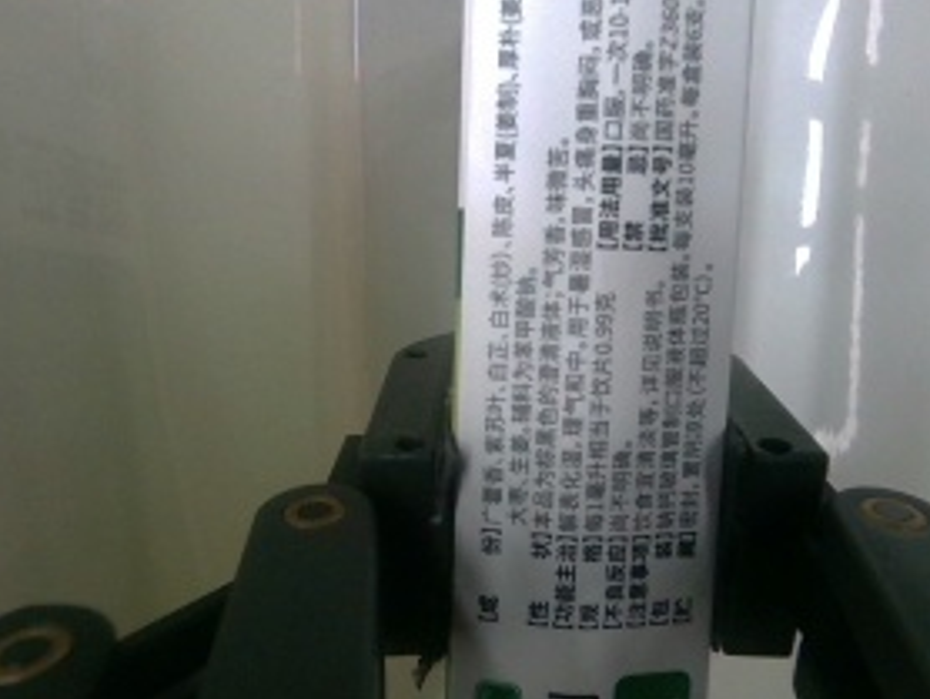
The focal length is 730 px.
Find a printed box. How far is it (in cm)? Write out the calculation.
Pixel: (600, 299)
Endpoints: (456, 360), (727, 368)
Apparent size = sqrt((727 - 456)^2 + (368 - 360)^2) = 271 px
True size ≈ 2.9 cm
Distance = focal length * true size / apparent size = 730 * 2.9 / 271 = 7.8 cm
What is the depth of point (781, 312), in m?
0.17
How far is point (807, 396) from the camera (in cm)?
17.4
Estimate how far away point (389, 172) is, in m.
0.17
